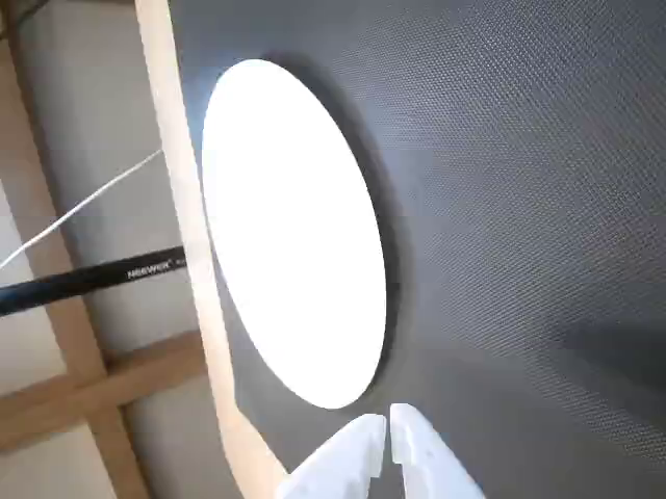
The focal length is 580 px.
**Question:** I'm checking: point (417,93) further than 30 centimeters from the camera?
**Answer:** Nope.

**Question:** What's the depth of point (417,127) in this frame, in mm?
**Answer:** Roughly 156 millimeters.

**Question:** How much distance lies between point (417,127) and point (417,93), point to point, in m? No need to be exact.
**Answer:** Roughly 0.01 meters.

